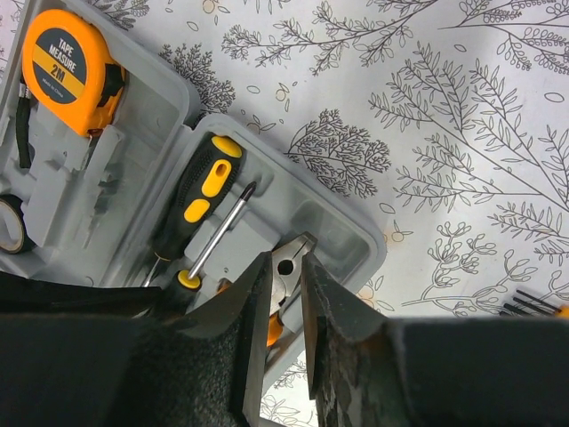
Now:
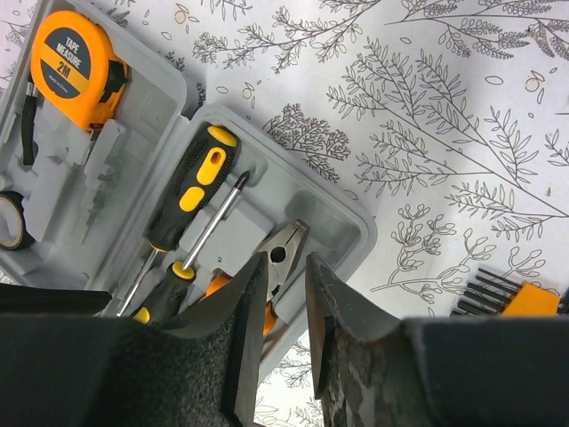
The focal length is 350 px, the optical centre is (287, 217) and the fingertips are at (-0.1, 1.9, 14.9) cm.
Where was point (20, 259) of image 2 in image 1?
[23, 262]
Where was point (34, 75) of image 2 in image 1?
[26, 77]
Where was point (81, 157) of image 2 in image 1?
[80, 162]
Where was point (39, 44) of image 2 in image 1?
[30, 45]
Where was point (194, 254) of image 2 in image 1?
[200, 264]
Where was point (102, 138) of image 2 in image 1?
[101, 144]
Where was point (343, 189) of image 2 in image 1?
[379, 203]
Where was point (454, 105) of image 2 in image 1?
[507, 121]
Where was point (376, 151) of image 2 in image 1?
[418, 165]
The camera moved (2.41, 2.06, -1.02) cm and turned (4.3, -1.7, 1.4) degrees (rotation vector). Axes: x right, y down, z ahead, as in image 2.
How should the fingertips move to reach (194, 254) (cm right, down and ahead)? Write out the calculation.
Same point in image 1: (200, 264)
Lens distortion: small
With the camera's turn undone = (200, 264) rotated by (-4.3, 1.7, -1.4) degrees = (211, 293)
Disparity in y = 293 - 254 = 39 px
Pixels from centre = 293 - 217 = 76 px
Depth = (focal length * move down - pixels from centre * move ahead) / disparity = (350 * 2.06 - 76 * (-1.02)) / 39 = (721 - (-77.52)) / 39 = 798.52 / 39 = 20.5 cm
Right of the camera = (x - centre x) * depth / focal length = (194 - 287) * 20.5 / 350 = -5.4 cm
Down from the camera = (y - centre y) * depth / focal length = (254 - 217) * 20.5 / 350 = 2.2 cm
Offset = (right, down, depth) - fingertips = (-5.4, 2.2, 20.5) - (-0.1, 1.9, 14.9) = (-5.3, 0.3, 5.6) cm
If I closed now, would that point be between the fingertips? no
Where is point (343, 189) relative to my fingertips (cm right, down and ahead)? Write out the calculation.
Same point in image 1: (379, 203)
Lens distortion: small
With the camera's turn undone = (379, 203) rotated by (-4.3, 1.7, -1.4) degrees = (390, 227)
Disparity in x = 390 - 343 = 47 px
Pixels from centre = 390 - 287 = 103 px
Depth = (focal length * move right - pixels from centre * move ahead) / disparity = (350 * 2.41 - 103 * (-1.02)) / 47 = (843.5 - (-105.06)) / 47 = 948.56 / 47 = 20.2 cm
Right of the camera = (x - centre x) * depth / focal length = (343 - 287) * 20.2 / 350 = 3.2 cm
Down from the camera = (y - centre y) * depth / focal length = (189 - 217) * 20.2 / 350 = -1.6 cm
Offset = (right, down, depth) - fingertips = (3.2, -1.6, 20.2) - (-0.1, 1.9, 14.9) = (3.3, -3.5, 5.3) cm
If I closed now, would that point be between the fingertips? no
